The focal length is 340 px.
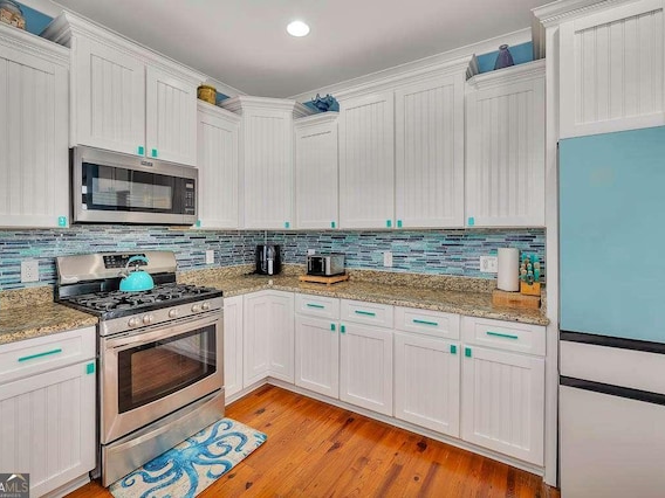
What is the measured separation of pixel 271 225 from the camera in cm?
322

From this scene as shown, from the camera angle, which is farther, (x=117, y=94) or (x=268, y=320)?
(x=268, y=320)

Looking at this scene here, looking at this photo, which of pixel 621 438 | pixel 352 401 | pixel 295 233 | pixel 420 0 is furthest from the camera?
pixel 295 233

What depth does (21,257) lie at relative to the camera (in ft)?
6.69

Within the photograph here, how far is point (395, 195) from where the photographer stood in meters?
2.69

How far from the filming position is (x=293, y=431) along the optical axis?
2.38 m

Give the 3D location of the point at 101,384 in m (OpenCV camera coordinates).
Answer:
(-1.25, 0.73, 1.83)

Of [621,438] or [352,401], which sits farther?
[352,401]

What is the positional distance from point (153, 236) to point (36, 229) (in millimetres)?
763

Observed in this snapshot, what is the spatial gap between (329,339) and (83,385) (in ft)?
5.16

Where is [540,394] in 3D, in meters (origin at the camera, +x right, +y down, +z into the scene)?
(1.14, 0.80, 1.88)

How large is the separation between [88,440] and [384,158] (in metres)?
2.62

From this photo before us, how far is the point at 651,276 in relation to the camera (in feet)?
5.00

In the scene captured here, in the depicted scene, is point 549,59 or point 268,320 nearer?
point 549,59

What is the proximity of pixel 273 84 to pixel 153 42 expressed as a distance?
42.6 inches

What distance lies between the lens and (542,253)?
7.82 feet

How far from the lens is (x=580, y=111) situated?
5.68 ft

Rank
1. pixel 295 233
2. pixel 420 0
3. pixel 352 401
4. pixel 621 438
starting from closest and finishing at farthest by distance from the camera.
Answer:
pixel 621 438
pixel 420 0
pixel 352 401
pixel 295 233

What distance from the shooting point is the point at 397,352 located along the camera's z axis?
2365 mm

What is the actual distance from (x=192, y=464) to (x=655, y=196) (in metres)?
2.75

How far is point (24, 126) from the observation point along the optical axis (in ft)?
6.00

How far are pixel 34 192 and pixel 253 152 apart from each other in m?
1.66

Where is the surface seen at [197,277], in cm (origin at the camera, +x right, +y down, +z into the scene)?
(-122, 26, 306)
